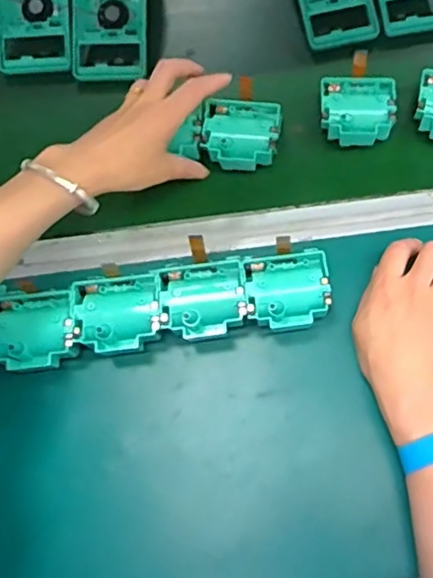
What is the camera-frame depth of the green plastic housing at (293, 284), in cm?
50.4
